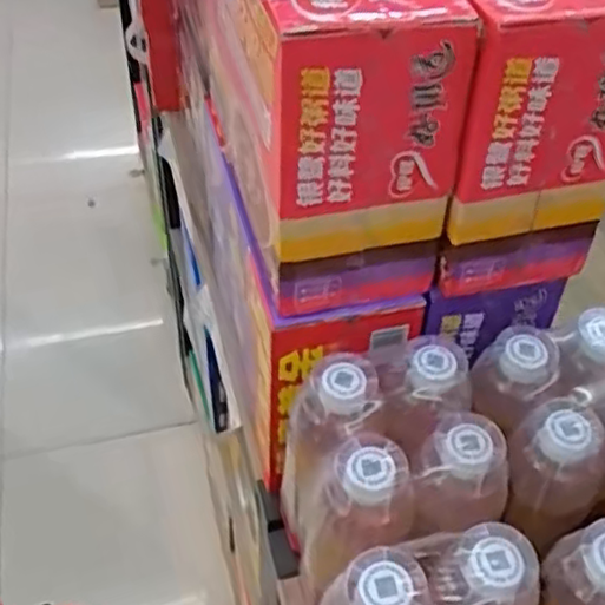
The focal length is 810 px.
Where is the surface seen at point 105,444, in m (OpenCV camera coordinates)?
(-0.441, 0.317, 1.877)

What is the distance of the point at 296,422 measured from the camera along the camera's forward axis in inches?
22.31

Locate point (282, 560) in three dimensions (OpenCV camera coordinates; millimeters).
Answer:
(-15, 203, 652)

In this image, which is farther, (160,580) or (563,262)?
(160,580)

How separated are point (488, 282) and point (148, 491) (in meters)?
1.483

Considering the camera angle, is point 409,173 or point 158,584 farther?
point 158,584

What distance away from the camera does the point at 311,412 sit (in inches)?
21.82

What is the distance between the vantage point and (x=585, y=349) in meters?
0.580

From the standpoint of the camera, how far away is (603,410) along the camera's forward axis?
21.51 inches

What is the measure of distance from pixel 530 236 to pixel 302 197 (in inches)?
6.55

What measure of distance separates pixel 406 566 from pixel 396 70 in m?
0.266

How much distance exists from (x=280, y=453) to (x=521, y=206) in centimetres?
27.7

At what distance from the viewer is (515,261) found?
1.782 feet

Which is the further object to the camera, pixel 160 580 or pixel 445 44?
pixel 160 580

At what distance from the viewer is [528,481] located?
52.9cm

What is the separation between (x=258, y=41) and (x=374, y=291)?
181 mm

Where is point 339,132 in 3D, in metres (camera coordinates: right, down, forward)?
(0.020, -0.093, 0.436)

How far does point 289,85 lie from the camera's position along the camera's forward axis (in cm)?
41.2

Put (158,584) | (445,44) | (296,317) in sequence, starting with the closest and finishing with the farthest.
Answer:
(445,44) < (296,317) < (158,584)

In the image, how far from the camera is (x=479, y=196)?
49.1 cm

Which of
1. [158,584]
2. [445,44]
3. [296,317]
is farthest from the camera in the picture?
[158,584]

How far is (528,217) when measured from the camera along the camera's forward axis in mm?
514

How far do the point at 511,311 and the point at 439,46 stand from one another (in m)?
0.242
